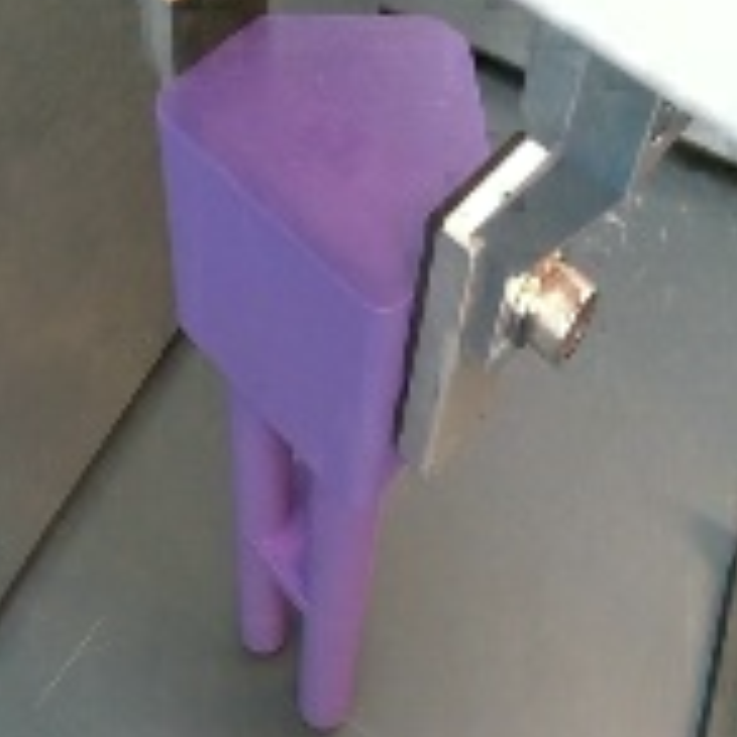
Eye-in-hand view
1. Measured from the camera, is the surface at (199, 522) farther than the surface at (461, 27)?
nope
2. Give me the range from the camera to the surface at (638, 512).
about 29.4 centimetres
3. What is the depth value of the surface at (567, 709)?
about 25.5 centimetres
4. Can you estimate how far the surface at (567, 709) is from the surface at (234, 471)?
about 12.8 centimetres
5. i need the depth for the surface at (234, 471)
about 20.0 centimetres
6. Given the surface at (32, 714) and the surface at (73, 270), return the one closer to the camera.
the surface at (32, 714)
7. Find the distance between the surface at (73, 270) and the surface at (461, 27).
about 22.1 centimetres
